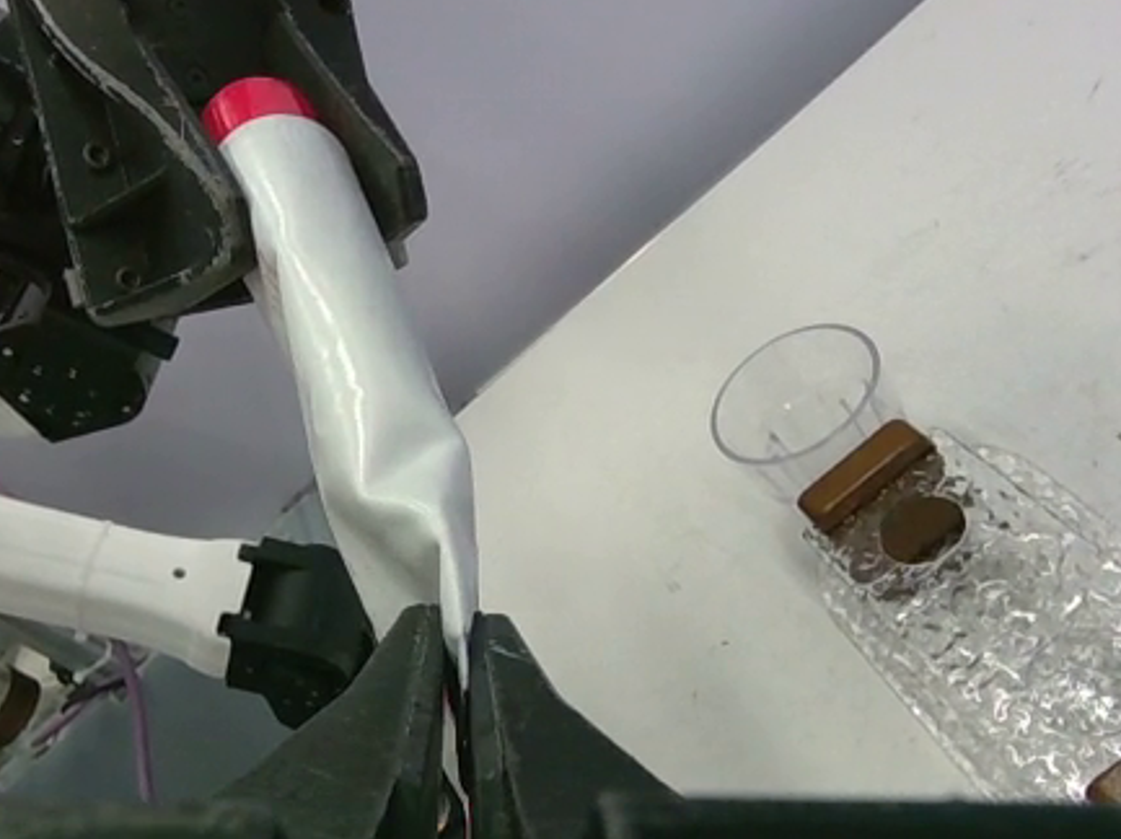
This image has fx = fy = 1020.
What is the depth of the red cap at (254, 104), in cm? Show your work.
Actual size ~ 2.1 cm
Edges: (203, 117), (301, 93)
Size in the image = sqrt((301 - 203)**2 + (117 - 93)**2) = 101 px
Distance = focal length * actual size / size in the image = 1020 * 2.1 / 101 = 21.2 cm
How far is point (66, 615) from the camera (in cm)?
54.4
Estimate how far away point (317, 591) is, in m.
0.564
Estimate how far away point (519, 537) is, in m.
0.686
